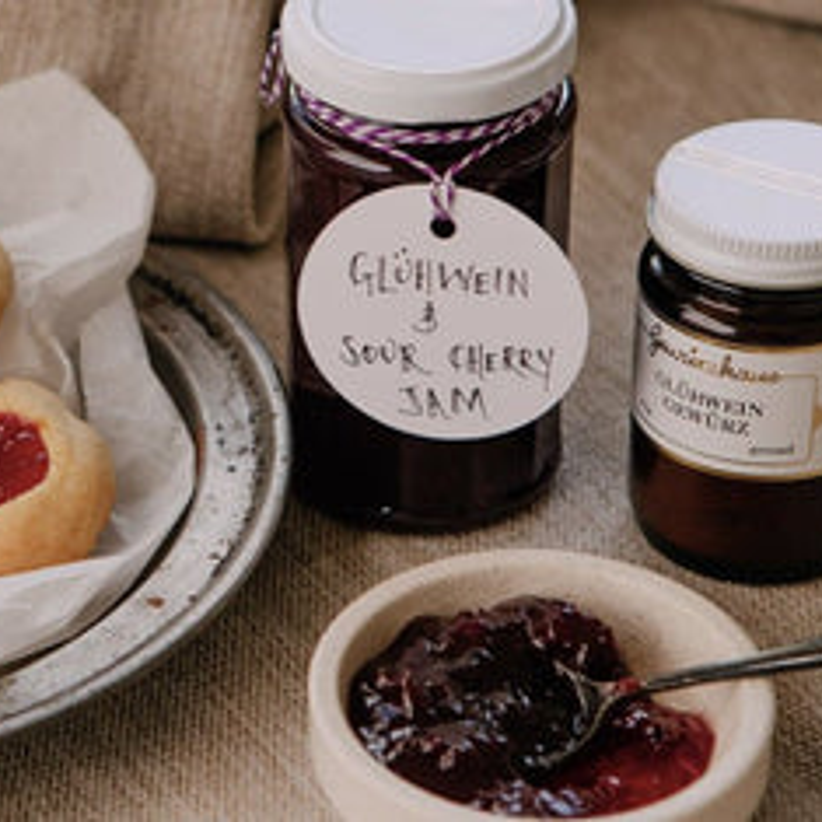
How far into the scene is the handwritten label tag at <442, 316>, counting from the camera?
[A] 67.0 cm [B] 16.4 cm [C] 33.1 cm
[A]

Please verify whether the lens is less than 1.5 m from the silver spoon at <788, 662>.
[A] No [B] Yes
[B]

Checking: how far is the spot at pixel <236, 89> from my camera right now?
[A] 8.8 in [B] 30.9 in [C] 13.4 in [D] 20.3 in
[B]

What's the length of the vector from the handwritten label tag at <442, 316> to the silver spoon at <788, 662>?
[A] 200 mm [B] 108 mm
[B]

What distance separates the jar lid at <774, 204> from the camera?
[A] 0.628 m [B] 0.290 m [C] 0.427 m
[A]

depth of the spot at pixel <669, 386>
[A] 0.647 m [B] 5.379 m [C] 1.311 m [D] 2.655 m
[A]

